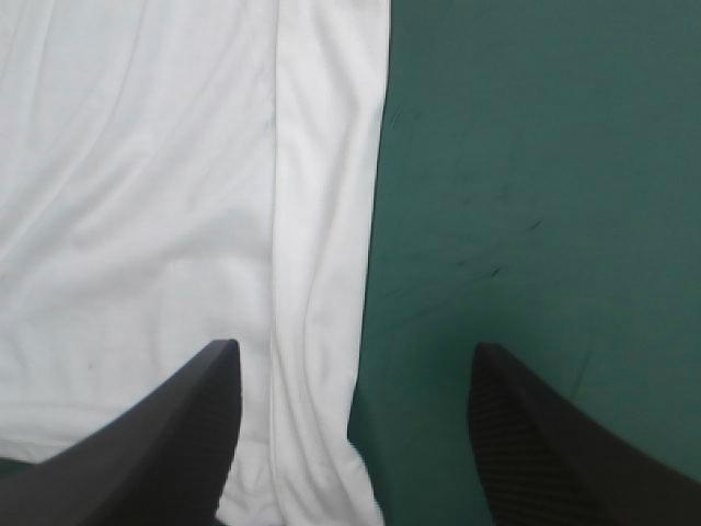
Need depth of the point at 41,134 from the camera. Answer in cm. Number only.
38
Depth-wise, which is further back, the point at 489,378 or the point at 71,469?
point at 489,378
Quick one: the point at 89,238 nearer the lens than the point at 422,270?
no
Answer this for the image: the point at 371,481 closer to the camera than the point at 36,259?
yes
